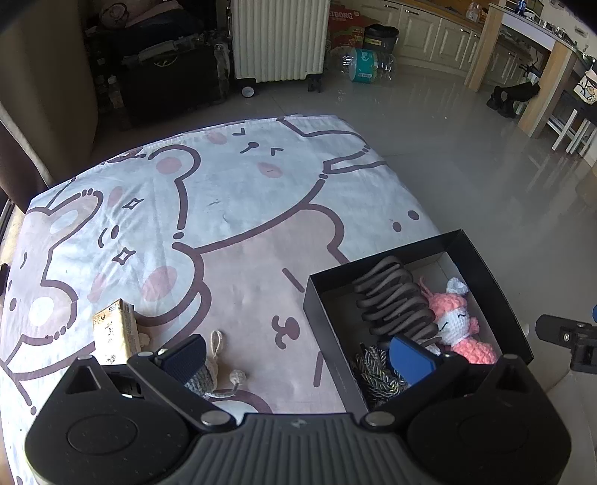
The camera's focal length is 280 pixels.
- how far is it the black suitcase at (168, 78) to the small tan carton at (112, 331)
Reply in plain English.
- 87.8 centimetres
- Does the camera see the black suitcase at (168, 78) from a shorter distance than the small tan carton at (112, 331)? Yes or no?
- No.
- I'm trying to tell which is farther from the camera, the spot at (379, 157) or the dark ribbed coil at (396, 299). Reply in plain English.
- My answer is the spot at (379, 157).
- Estimate, in the real 3D scene, the distance from the dark ribbed coil at (396, 299) to the pink crochet doll at (462, 328). Reply in plain English.
- I'd say 8.2 centimetres.
- Is the pink crochet doll at (462, 328) nearer the camera than the spot at (186, 191), or is it the reverse? Reply in plain English.
- The pink crochet doll at (462, 328) is nearer.
- distance from camera to the spot at (403, 100)? Reply in plain English.
- I'd estimate 101.0 centimetres.
- hey which is further back, the spot at (95, 251) or the spot at (267, 376)
Reply in plain English.
- The spot at (95, 251) is more distant.
